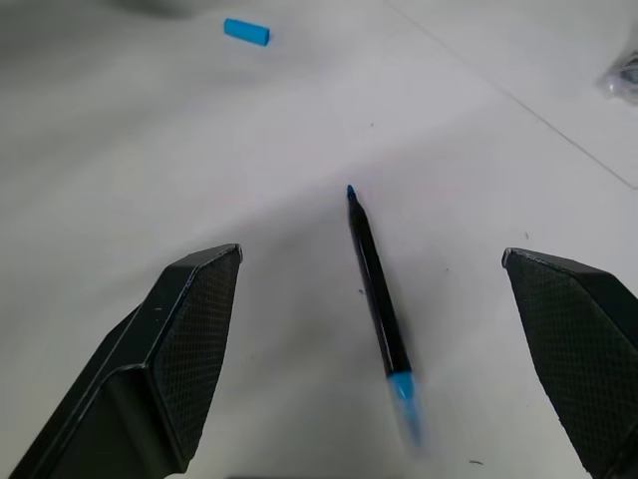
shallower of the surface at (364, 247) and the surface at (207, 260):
the surface at (207, 260)
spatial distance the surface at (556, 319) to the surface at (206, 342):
2.8in
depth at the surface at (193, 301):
2.8in
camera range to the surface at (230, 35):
11.8in
